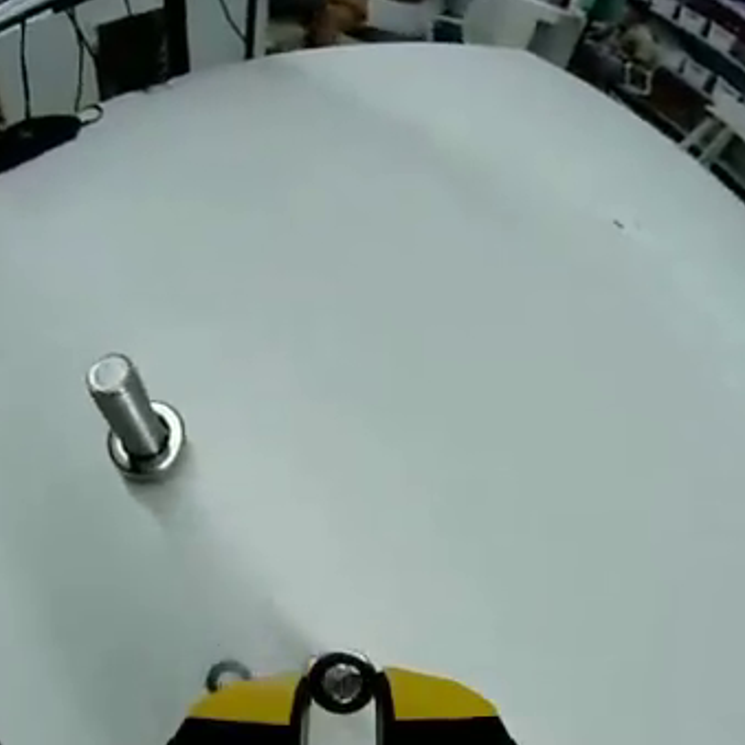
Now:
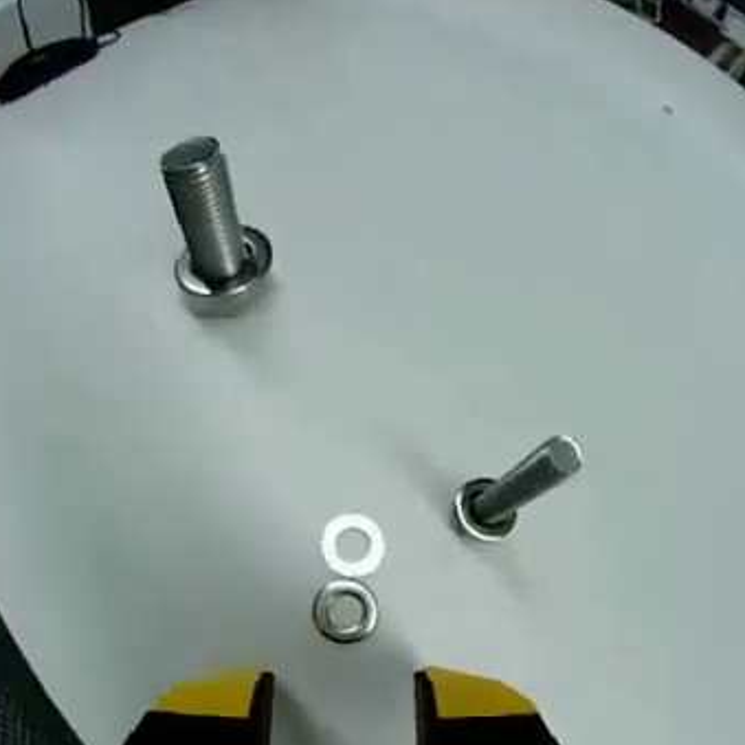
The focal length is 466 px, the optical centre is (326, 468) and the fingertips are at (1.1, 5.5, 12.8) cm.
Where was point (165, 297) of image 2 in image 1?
[100, 458]
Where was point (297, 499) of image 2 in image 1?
[214, 616]
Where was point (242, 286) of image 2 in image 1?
[160, 465]
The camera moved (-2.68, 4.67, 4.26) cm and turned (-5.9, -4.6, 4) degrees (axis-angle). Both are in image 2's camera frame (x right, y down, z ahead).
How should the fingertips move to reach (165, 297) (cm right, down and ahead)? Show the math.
Match in image 1: (100, 458)
Lens distortion: too large to triangulate
Estimated depth ≈ 17.0 cm
Right of the camera ≈ -6.4 cm
Down from the camera ≈ -6.8 cm
Offset = (right, down, depth) − fingertips = (-6.4, -6.8, 17.0) − (1.1, 5.5, 12.8) = (-7.5, -12.3, 4.2) cm
Would the fingertips close on that exact spot? no
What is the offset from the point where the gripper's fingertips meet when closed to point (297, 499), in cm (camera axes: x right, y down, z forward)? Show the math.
Match in image 1: (214, 616)
Lens distortion: too large to triangulate
Estimated depth ≈ 14.6 cm
Right of the camera = (x − centre x) × depth ÷ focal length = (297 − 326) × 14.6 ÷ 466 = -0.9 cm
Down from the camera = (y − centre y) × depth ÷ focal length = (499 − 468) × 14.6 ÷ 466 = 1.0 cm
Offset = (right, down, depth) − fingertips = (-0.9, 1.0, 14.6) − (1.1, 5.5, 12.8) = (-2.0, -4.5, 1.8) cm
Would the fingertips close on that exact spot? no
